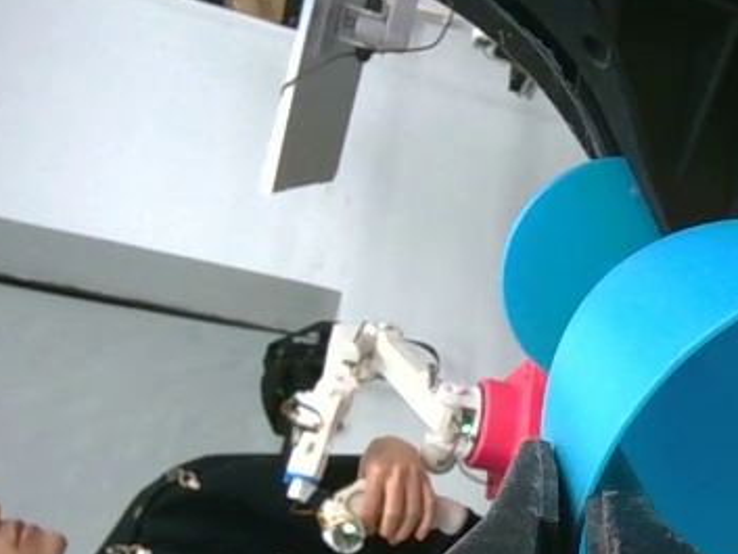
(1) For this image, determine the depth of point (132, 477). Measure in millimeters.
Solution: 2688 millimeters
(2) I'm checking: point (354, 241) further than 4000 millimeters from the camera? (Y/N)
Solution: N
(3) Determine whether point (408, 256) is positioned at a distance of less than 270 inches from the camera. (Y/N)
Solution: Y
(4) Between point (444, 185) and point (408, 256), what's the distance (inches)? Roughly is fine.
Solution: 11 inches
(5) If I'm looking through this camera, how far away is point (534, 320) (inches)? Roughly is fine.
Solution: 10 inches
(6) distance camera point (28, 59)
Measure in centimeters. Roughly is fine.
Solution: 280 centimeters
